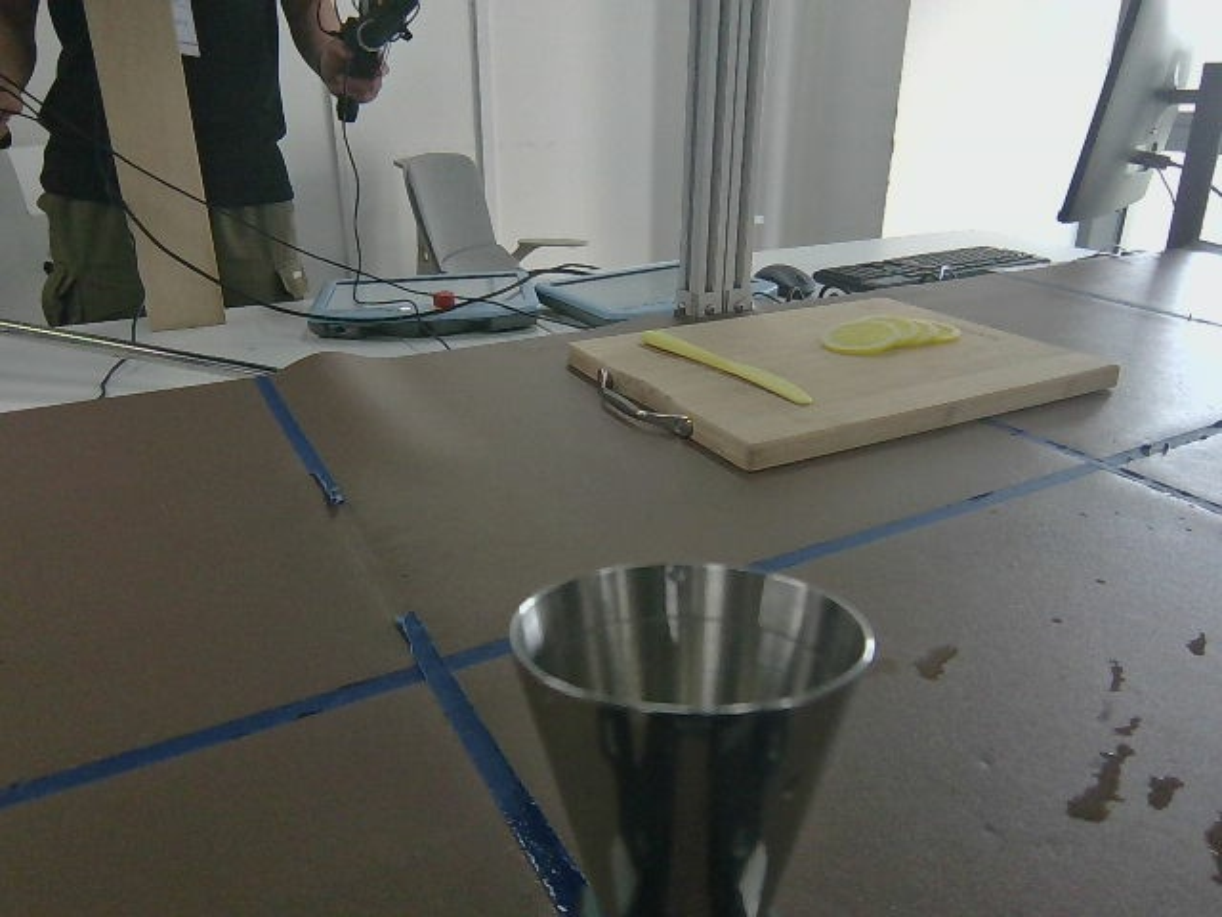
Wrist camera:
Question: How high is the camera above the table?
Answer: 20.7 cm.

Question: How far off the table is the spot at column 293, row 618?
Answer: 0.0 cm.

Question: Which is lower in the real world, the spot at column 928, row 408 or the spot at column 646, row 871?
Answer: The spot at column 928, row 408.

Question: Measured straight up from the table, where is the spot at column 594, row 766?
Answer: 8.6 cm.

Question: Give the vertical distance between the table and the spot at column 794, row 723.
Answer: 9.9 cm.

